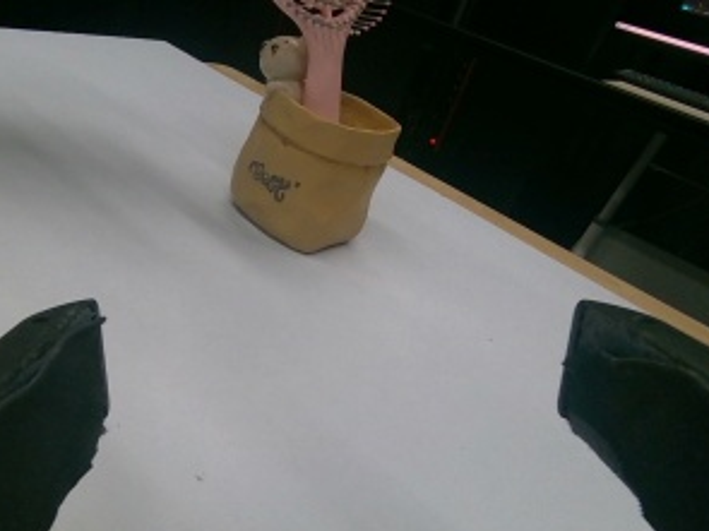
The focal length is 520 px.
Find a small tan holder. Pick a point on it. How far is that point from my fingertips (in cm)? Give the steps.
Where the fingertips would meet: pixel (331, 318), depth: about 11.2 cm
Small tan holder: pixel (311, 166), depth: about 27.3 cm
Forward = object depth - fingertip depth = 27.3 - 11.2 = 16.1 cm
Right of the fingertips: about 0.2 cm
Down from the fingertips: about -7.0 cm
Straight-line distance = sqrt(forward^2 + right^2 + down^2) = sqrt(16.1^2 + 0.2^2 + (-7.0)^2) = 17.6 cm
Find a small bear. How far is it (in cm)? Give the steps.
Location: (282, 54)
Edge pixels: (283, 37), (283, 90)
Size in pixels = 90 - 37 = 53 px
Physical size: about 2.6 cm
Depth = focal length * physical size / size in pixels = 520 * 2.6 / 53 = 25.5 cm
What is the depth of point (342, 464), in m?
0.19
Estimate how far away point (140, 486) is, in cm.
15.9
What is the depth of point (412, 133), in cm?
193.6
